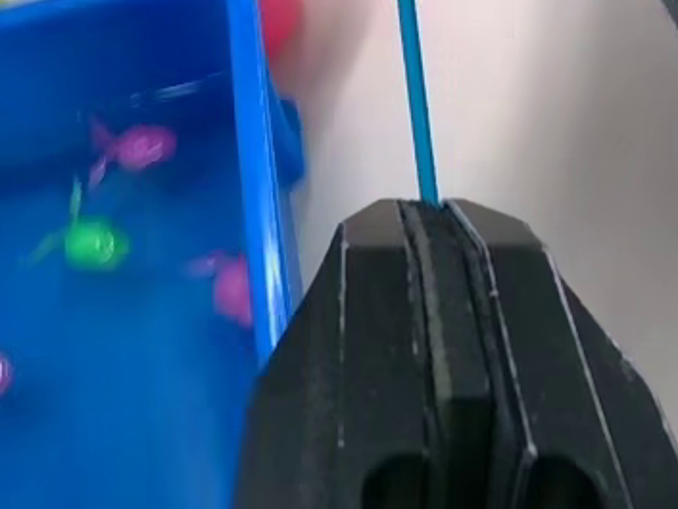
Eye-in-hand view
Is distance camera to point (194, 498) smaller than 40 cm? yep
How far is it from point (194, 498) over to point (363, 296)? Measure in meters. Just about 0.176 m.
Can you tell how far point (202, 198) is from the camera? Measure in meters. I'd estimate 0.273 m.
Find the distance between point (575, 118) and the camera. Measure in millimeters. It's 277 mm away.
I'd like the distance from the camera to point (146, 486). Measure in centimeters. Maybe 22.8 cm.
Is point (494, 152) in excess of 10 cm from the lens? yep
